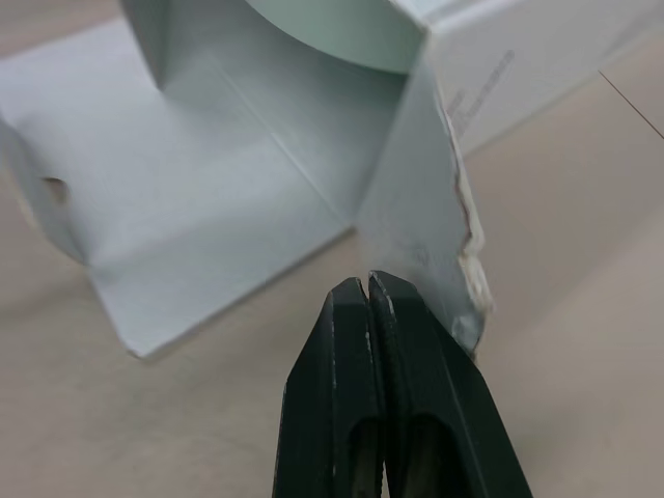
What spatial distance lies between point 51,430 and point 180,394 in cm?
3.7

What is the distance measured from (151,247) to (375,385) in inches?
4.41

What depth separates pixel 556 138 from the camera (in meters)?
0.184

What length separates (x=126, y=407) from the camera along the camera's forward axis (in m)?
0.125

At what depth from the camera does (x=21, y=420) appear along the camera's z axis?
120 mm

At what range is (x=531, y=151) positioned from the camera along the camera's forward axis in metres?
0.179

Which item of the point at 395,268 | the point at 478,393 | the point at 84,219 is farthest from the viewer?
the point at 84,219

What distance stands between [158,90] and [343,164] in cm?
8.5

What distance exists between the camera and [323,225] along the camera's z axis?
0.510 ft

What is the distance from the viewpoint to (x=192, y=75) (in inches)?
6.93

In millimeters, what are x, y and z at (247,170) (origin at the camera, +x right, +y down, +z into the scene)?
(-34, -33, 161)

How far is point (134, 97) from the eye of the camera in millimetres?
168

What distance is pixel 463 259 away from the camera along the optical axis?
0.070 m

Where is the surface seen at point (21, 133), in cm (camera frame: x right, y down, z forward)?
(-12.2, -4.7, 15.6)

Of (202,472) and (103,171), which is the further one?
(103,171)

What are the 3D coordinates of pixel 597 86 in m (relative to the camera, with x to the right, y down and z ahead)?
(0.131, -0.084, 0.200)

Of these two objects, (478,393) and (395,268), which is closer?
(478,393)

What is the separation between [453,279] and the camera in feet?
0.239

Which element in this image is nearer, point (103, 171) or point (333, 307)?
point (333, 307)

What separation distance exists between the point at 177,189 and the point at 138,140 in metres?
0.028

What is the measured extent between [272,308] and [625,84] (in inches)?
8.20

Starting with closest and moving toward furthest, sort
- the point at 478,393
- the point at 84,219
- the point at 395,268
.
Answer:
the point at 478,393 < the point at 395,268 < the point at 84,219
